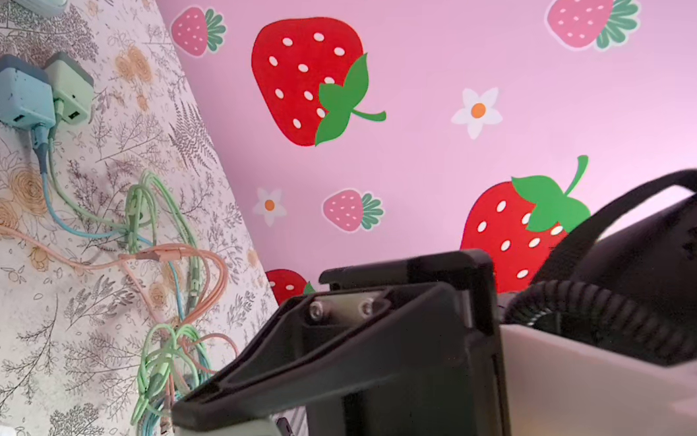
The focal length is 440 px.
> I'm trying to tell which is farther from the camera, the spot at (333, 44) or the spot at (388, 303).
Farther: the spot at (333, 44)
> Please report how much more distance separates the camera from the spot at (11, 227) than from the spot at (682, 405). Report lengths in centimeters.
19.5 centimetres farther.
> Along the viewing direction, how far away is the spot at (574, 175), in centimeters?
Close to 70.6 centimetres.
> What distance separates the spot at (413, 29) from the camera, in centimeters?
It's about 69.0 centimetres away.
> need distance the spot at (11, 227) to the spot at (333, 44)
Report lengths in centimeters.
Close to 52.5 centimetres.
